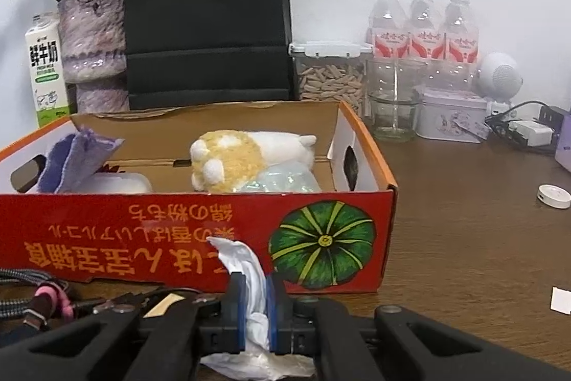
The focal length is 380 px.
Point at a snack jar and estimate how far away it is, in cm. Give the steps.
Position in the image: (329, 70)
Edges: (294, 66), (366, 79)
Apparent size = √((366 - 294)² + (79 - 66)²) = 73 px
Real size ≈ 10.5 cm
Depth = focal length · real size / apparent size = 380 · 10.5 / 73 = 54.7 cm
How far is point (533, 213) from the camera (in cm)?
29.9
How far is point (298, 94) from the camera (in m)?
0.547
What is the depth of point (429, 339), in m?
0.075
